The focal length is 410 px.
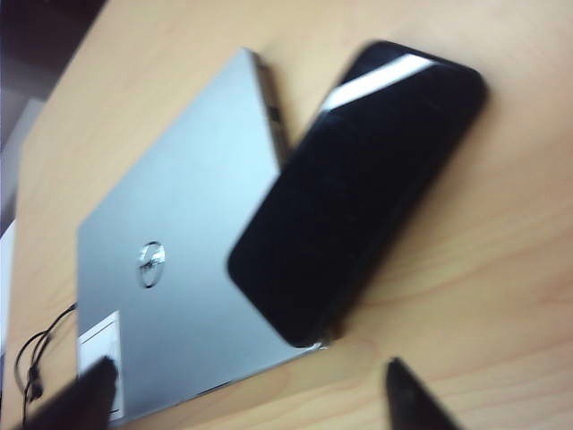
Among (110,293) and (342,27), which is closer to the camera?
(342,27)

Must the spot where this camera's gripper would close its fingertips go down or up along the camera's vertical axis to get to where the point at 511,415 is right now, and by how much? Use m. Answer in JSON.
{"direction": "down", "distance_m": 0.044}

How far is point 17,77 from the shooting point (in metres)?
1.743

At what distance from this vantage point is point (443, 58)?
0.204m

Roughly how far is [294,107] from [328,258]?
0.125 metres

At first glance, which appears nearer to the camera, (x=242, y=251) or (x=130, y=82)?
(x=242, y=251)

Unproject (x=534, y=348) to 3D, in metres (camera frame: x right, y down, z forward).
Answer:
(0.097, 0.054, 0.163)

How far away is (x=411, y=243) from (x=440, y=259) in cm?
1.7

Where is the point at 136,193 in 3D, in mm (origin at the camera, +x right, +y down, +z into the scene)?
(-150, -20, 394)

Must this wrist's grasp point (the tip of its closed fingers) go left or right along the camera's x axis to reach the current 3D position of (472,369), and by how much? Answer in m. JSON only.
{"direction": "right", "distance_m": 0.087}

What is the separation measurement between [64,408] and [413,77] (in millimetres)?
202

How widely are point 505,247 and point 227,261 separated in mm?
157

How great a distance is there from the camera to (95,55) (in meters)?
0.631

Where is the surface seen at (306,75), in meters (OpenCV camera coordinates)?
(0.011, -0.097, 0.287)

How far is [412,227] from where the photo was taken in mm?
210

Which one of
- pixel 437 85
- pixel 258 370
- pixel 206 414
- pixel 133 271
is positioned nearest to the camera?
pixel 437 85

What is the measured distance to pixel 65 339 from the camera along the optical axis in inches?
20.19

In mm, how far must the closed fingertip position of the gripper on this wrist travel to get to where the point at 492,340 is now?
124

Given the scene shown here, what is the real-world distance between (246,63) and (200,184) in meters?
0.098

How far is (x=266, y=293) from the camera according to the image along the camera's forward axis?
23.4 cm

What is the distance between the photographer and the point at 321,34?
0.933ft

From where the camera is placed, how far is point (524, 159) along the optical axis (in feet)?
0.586

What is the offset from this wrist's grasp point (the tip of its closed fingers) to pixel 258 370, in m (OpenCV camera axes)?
(-0.011, 0.056, 0.146)

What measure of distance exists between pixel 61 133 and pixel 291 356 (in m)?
0.635

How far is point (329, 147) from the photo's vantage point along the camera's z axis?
0.765 feet

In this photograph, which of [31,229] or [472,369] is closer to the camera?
[472,369]

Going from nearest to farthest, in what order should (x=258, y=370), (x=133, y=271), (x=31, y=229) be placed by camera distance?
1. (x=258, y=370)
2. (x=133, y=271)
3. (x=31, y=229)
